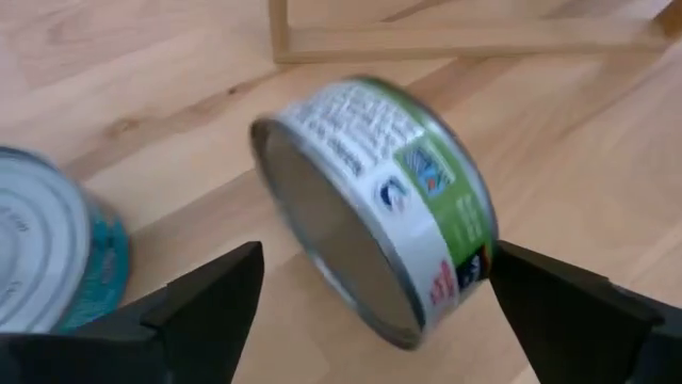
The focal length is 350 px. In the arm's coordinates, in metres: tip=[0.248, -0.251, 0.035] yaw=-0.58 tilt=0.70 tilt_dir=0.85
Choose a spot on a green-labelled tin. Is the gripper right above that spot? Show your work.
Green-labelled tin: at (379, 203)
Where the gripper would land: (375, 255)
Error right in the image ≈ -0.005 m
Error up in the image ≈ 0.006 m
Image right, in the arm's axes = (cos(yaw), sin(yaw)) = (cos(-0.58), sin(-0.58)) = (0.836, -0.548)
Image up, in the arm's axes = (-sin(yaw), cos(yaw)) = (0.548, 0.836)
Move = error right × image right + error up × image up = -0.005 × (0.836, -0.548) + 0.006 × (0.548, 0.836) = (-0.001, 0.008) m
Goal = tip + move = (0.248, -0.251) + (-0.001, 0.008) = (0.247, -0.243) m
Length of the move = √((-0.001)² + 0.008²) = 0.008 m
Lined up (within 0.02 m)? 0.008 < 0.02, so yes
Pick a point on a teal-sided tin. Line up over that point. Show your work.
Teal-sided tin: at (53, 256)
Where the gripper would land: (375, 255)
Error right in the image ≈ -0.108 m
Error up in the image ≈ 0.000 m
Image right, in the arm's axes = (cos(yaw), sin(yaw)) = (cos(-0.58), sin(-0.58)) = (0.836, -0.548)
Image up, in the arm's axes = (-sin(yaw), cos(yaw)) = (0.548, 0.836)
Move = error right × image right + error up × image up = -0.108 × (0.836, -0.548) + 0.000 × (0.548, 0.836) = (-0.090, 0.059) m
Goal = tip + move = (0.248, -0.251) + (-0.090, 0.059) = (0.158, -0.192) m
Length of the move = √((-0.090)² + 0.059²) = 0.108 m
Lined up before the move (within 0.02 m)? 0.108 ≥ 0.02, so no
